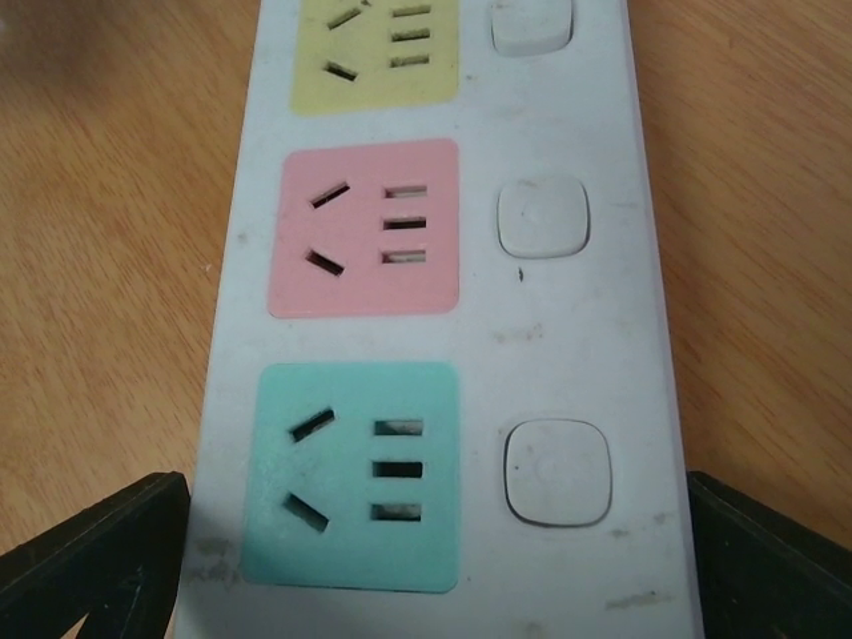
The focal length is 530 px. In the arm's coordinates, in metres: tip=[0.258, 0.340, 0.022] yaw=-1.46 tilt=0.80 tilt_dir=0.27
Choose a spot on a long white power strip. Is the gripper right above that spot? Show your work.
Long white power strip: pixel (442, 455)
Where the gripper would land: (425, 501)
Offset right in the picture ≈ 0.006 m
Offset up in the picture ≈ 0.006 m
Picture right, in the arm's axes = (cos(yaw), sin(yaw)) = (cos(-1.46), sin(-1.46)) = (0.111, -0.994)
Picture up, in the arm's axes = (-sin(yaw), cos(yaw)) = (0.994, 0.111)
Move = offset right × picture right + offset up × picture up = 0.006 × (0.111, -0.994) + 0.006 × (0.994, 0.111) = (0.007, -0.005) m
Target = tip + move = (0.258, 0.340) + (0.007, -0.005) = (0.265, 0.335) m
Distance to move = √(0.007² + (-0.005)²) = 0.009 m
Lined up (within 0.02 m)? 0.009 < 0.02, so yes
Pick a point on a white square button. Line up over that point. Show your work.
White square button: pixel (542, 212)
Where the gripper would land: (425, 501)
Offset right in the picture ≈ 0.023 m
Offset up in the picture ≈ 0.047 m
Picture right, in the arm's axes = (cos(yaw), sin(yaw)) = (cos(-1.46), sin(-1.46)) = (0.111, -0.994)
Picture up, in the arm's axes = (-sin(yaw), cos(yaw)) = (0.994, 0.111)
Move = offset right × picture right + offset up × picture up = 0.023 × (0.111, -0.994) + 0.047 × (0.994, 0.111) = (0.049, -0.018) m
Target = tip + move = (0.258, 0.340) + (0.049, -0.018) = (0.307, 0.322) m
Distance to move = √(0.049² + (-0.018)²) = 0.052 m
Lined up to begin with (within 0.02 m)? 0.052 ≥ 0.02, so no
